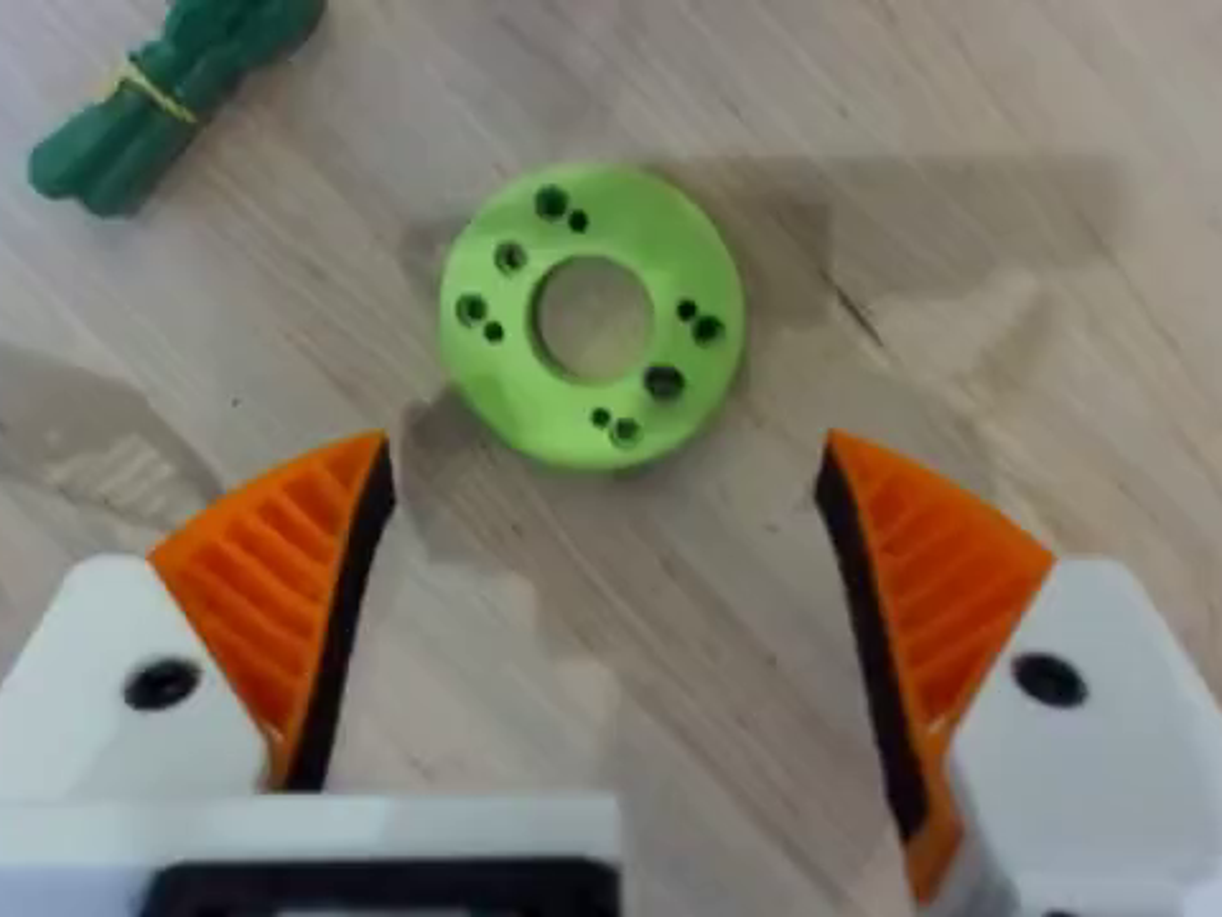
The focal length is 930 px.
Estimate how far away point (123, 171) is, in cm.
26.9
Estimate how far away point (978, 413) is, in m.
0.288
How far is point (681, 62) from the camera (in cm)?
27.2
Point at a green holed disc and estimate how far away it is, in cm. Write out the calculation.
Location: (581, 212)
Endpoints: (441, 317), (744, 317)
Span in the image = 744 - 441 = 303 px
Real span: about 8.7 cm
Depth = focal length * real span / span in the image = 930 * 8.7 / 303 = 26.7 cm
